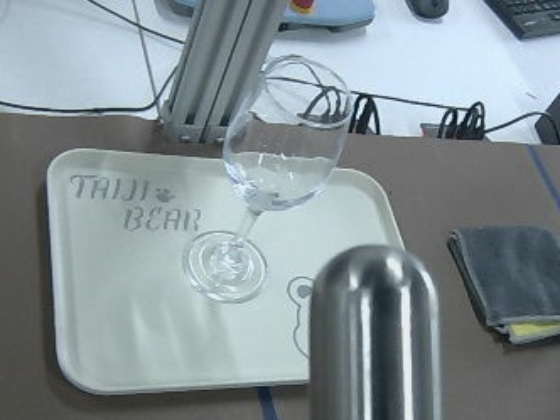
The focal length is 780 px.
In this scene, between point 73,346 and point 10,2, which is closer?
point 73,346

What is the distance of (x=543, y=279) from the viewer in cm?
74.2

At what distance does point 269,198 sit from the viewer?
1.773ft

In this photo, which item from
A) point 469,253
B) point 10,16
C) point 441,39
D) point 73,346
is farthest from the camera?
point 441,39

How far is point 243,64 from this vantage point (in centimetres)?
66.3

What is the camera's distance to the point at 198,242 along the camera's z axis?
64.9cm

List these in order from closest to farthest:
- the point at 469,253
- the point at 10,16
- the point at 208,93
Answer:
the point at 208,93 → the point at 469,253 → the point at 10,16

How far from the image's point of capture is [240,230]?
627 millimetres

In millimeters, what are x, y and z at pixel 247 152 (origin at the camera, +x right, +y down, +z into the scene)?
(-21, -37, 519)

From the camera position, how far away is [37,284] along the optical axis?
0.58 metres

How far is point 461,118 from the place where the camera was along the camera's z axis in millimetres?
1003

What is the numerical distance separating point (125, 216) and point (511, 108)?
2.228 feet

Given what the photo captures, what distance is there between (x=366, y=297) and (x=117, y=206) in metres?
0.55

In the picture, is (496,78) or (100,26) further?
(496,78)

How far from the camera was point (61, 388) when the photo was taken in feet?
1.75

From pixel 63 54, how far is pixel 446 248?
1.557 feet

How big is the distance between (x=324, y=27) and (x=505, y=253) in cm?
46.2

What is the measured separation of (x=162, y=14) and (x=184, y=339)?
536 mm

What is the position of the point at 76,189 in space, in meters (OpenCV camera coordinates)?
(-0.163, -0.016, 0.648)

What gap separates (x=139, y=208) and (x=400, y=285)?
0.55 metres

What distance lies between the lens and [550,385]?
67.9cm

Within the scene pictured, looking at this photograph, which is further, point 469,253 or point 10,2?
point 10,2

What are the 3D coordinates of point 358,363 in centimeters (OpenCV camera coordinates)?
(1.2, 2.3, 11.6)
